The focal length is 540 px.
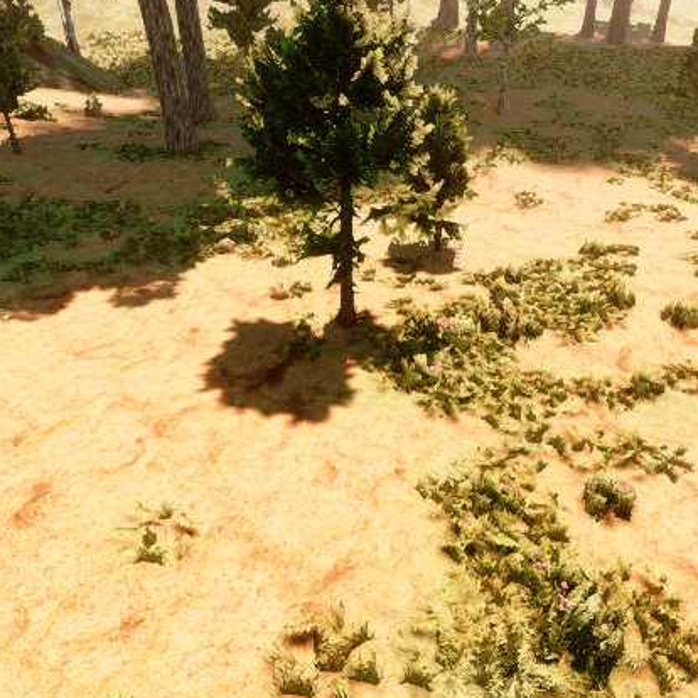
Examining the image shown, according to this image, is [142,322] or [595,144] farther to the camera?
[595,144]

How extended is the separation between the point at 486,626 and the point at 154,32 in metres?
18.4

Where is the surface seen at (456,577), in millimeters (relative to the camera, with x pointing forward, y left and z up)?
(5050, -1035, -2153)

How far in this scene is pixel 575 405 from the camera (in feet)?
24.3

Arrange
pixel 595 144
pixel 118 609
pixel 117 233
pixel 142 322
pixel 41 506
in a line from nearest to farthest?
pixel 118 609, pixel 41 506, pixel 142 322, pixel 117 233, pixel 595 144

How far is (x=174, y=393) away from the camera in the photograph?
24.6 ft

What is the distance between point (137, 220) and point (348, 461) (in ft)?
35.6

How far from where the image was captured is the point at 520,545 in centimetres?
520

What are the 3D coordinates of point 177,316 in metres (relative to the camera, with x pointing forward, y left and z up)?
(10.23, 3.02, 0.61)

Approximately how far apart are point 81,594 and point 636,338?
845 centimetres

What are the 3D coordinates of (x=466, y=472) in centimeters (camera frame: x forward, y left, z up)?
(623, -140, -145)

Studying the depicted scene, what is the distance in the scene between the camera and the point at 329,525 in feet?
18.5

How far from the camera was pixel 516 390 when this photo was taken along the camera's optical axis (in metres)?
7.64

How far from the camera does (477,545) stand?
5217mm

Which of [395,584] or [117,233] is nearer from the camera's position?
[395,584]

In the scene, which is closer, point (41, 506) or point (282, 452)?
point (41, 506)

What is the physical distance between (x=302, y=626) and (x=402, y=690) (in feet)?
3.08

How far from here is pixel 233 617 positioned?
4.72m

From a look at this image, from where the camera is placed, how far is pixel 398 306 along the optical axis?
10.3m

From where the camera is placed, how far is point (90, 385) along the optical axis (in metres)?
7.71

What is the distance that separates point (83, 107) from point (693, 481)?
25180 millimetres

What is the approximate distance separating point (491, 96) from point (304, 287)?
58.9 feet

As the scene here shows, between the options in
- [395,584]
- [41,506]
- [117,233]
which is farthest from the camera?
[117,233]
